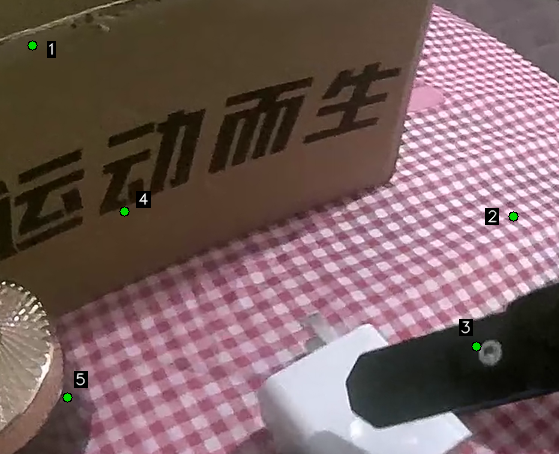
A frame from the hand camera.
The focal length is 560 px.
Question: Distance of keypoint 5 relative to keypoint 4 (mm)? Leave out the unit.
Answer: 67

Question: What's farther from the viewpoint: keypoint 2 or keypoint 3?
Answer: keypoint 2

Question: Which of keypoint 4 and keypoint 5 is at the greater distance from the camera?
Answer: keypoint 4

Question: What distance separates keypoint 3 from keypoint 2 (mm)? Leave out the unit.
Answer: 160

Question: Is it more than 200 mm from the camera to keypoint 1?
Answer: Nope

